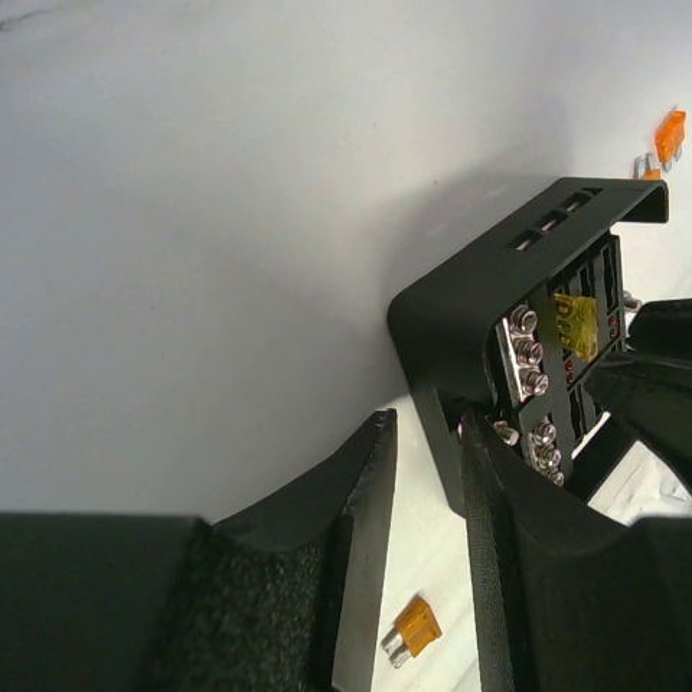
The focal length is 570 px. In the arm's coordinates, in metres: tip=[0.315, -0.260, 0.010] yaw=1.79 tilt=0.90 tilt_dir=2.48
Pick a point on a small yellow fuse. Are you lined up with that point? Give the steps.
Small yellow fuse: pixel (415, 627)
Going straight down, the gripper lands at: (390, 409)
Offset right in the image ≈ 0.006 m
Offset up in the image ≈ -0.079 m
Image right, in the arm's axes = (cos(yaw), sin(yaw)) = (cos(1.79), sin(1.79)) = (-0.217, 0.976)
Image up, in the arm's axes = (-sin(yaw), cos(yaw)) = (-0.976, -0.217)
Move = offset right × image right + offset up × image up = 0.006 × (-0.217, 0.976) + (-0.079) × (-0.976, -0.217) = (0.076, 0.023) m
Target = tip + move = (0.315, -0.260) + (0.076, 0.023) = (0.391, -0.237) m
Distance to move = √(0.076² + 0.023²) = 0.079 m
Lined up (within 0.02 m)? 0.079 ≥ 0.02, so no
